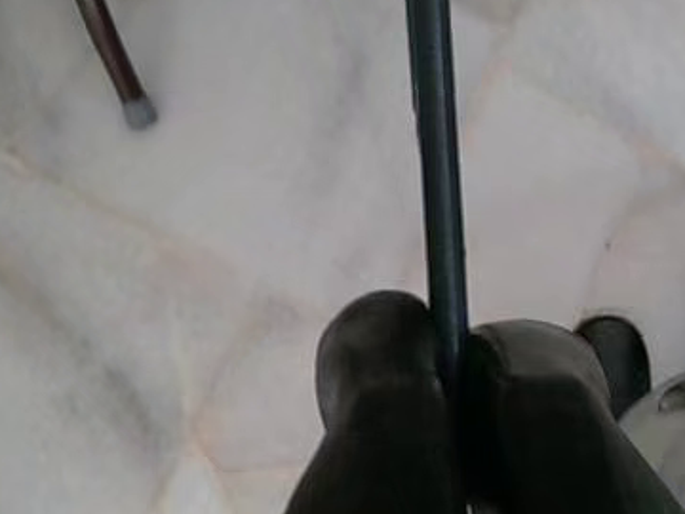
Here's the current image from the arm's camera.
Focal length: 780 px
Depth of pixel (505, 48) from the viewer? Report lengths in centimeters. Return JSON.
=> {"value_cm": 63.1}
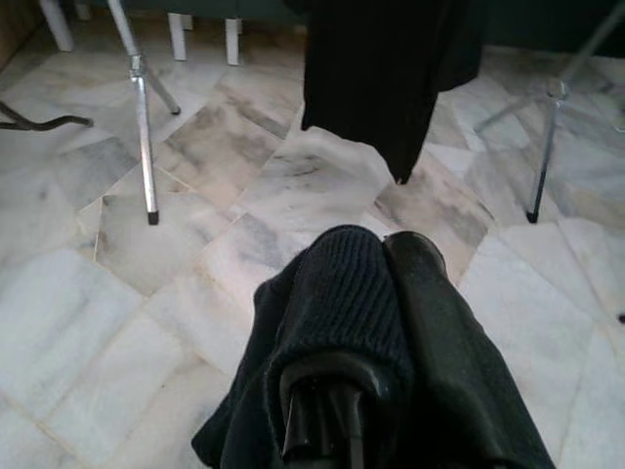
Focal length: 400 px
Depth of pixel (329, 186) from the viewer? Report lengths in centimeters. Return JSON.
=> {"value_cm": 113.7}
